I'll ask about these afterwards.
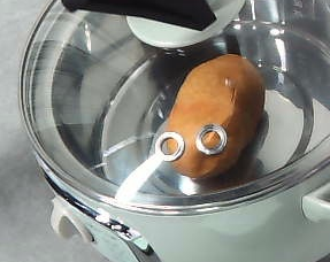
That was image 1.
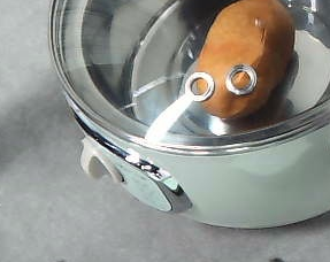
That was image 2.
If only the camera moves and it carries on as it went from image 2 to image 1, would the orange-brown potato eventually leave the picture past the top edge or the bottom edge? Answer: the bottom edge
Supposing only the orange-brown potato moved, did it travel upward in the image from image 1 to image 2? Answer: yes
